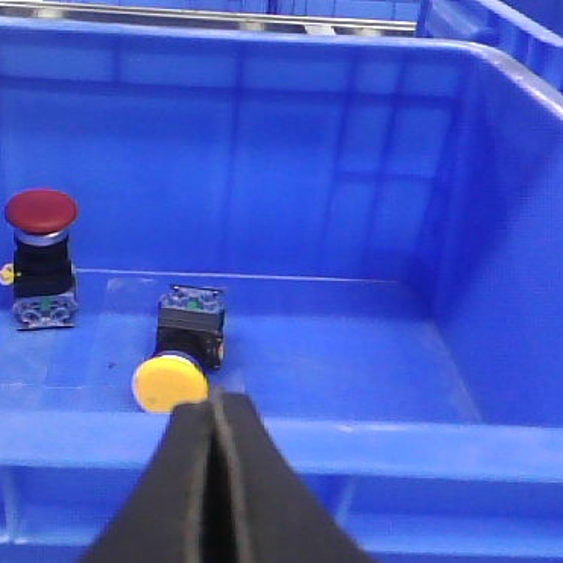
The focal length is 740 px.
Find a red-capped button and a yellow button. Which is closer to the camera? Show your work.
Red-capped button: at (37, 210), depth ~ 38.8 cm
Yellow button: at (167, 381), depth ~ 35.1 cm
Comparison: 35.1 < 38.8
Closer: yellow button
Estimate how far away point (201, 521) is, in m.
0.08
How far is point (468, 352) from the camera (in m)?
0.40
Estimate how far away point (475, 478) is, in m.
0.14
